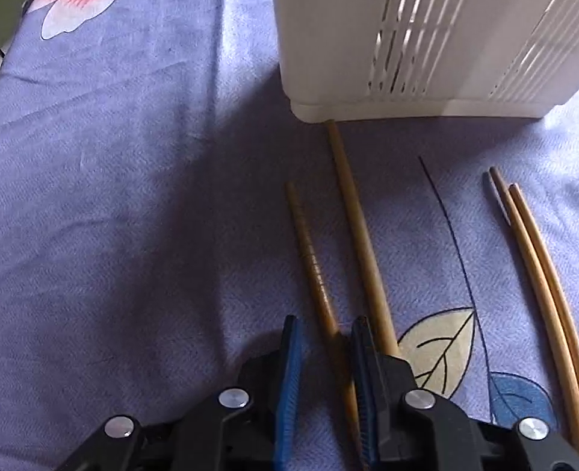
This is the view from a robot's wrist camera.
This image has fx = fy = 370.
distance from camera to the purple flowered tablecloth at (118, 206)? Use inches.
approx. 5.8 in
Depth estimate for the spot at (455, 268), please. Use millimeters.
approx. 132 mm
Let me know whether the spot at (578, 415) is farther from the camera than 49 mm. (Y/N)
Y
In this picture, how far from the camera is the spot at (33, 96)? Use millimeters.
approx. 174 mm
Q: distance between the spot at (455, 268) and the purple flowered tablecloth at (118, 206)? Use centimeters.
approx. 14.1 cm
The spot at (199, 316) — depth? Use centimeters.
approx. 13.3 cm
